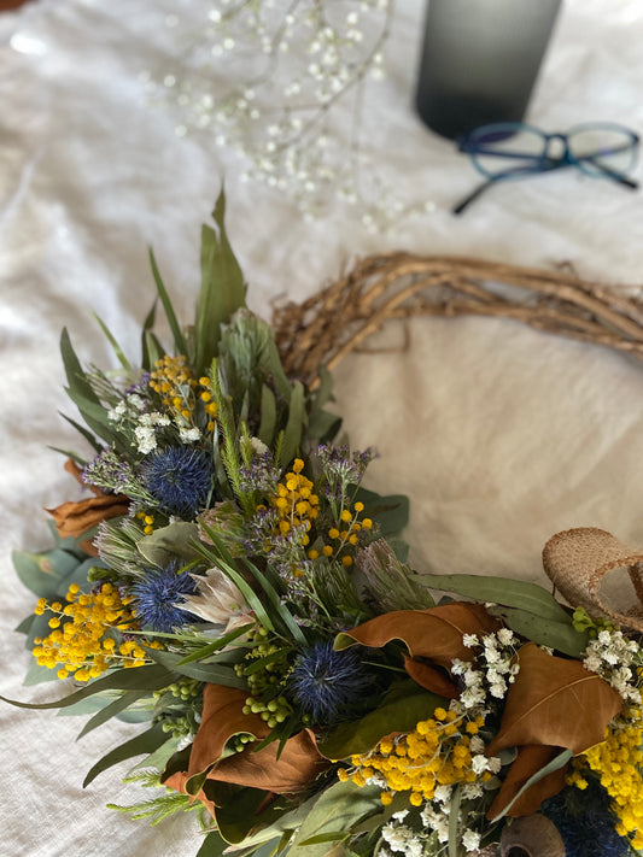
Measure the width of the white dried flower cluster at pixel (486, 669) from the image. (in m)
0.028
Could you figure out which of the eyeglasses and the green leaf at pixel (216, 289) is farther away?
eyeglasses
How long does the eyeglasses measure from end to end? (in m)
0.140
